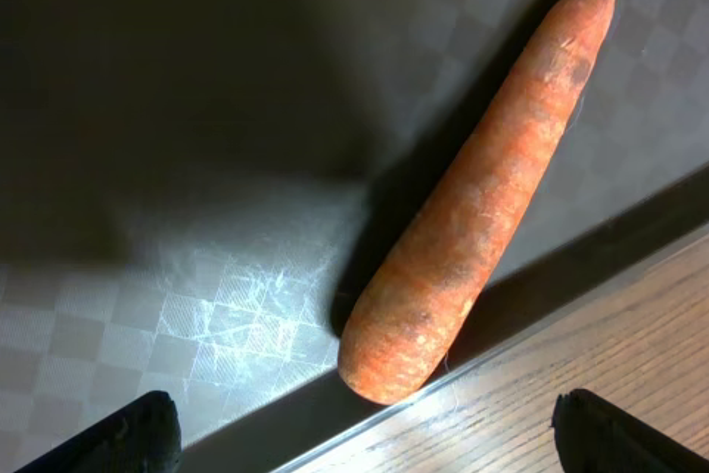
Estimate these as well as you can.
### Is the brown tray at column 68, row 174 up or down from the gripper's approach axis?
up

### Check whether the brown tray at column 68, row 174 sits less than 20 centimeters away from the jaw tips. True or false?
true

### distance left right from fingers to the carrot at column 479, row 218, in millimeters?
right 30 millimeters

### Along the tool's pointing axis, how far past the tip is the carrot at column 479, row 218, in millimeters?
43 millimeters

